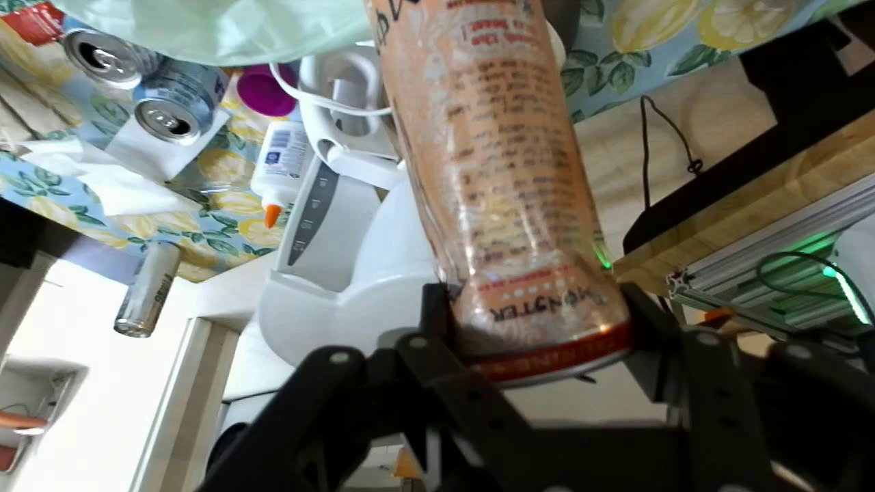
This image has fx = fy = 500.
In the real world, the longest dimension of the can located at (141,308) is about 6.1 in.
